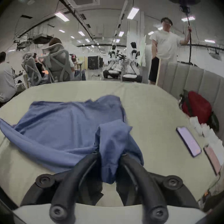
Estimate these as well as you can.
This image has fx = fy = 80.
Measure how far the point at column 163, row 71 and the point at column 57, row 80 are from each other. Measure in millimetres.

1428

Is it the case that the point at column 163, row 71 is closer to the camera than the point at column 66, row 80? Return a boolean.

true

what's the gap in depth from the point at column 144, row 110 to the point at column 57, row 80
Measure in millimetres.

568

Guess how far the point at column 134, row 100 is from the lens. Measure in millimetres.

518

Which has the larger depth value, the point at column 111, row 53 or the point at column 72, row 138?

point at column 111, row 53

